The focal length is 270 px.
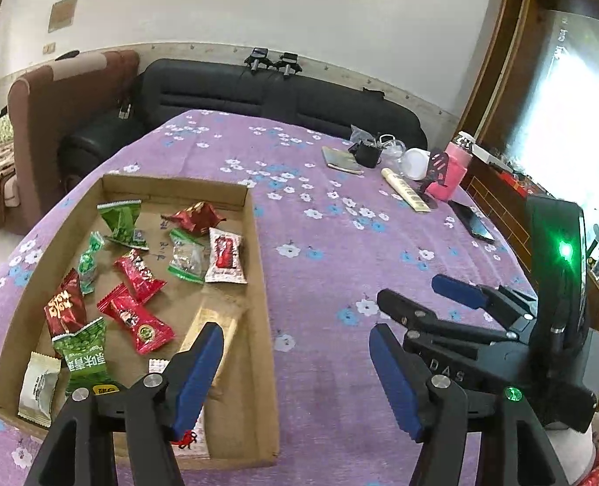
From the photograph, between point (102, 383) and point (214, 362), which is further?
point (102, 383)

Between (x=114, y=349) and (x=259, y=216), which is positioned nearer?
(x=114, y=349)

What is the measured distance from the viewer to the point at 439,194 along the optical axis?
0.600 metres

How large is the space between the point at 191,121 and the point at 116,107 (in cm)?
116.0

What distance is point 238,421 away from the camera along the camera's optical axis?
0.155 meters

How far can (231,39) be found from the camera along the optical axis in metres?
1.294

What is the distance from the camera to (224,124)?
612 millimetres

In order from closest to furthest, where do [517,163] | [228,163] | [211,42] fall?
[228,163] < [517,163] < [211,42]

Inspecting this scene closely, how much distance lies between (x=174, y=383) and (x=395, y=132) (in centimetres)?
172.1

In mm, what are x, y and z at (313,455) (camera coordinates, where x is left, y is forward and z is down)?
(-11, 148, 151)

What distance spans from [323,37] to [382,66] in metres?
0.429

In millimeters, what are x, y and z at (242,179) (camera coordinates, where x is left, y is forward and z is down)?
(90, 408, -100)

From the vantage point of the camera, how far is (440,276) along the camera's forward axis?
0.217 metres

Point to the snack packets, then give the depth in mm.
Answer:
(136, 320), 171 mm

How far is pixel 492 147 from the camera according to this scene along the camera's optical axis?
122.2 centimetres

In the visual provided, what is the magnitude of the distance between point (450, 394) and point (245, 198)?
314 millimetres

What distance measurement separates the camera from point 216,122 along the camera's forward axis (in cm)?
61.0

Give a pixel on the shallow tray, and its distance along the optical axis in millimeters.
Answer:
(259, 288), 216 millimeters

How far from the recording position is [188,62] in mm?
1248
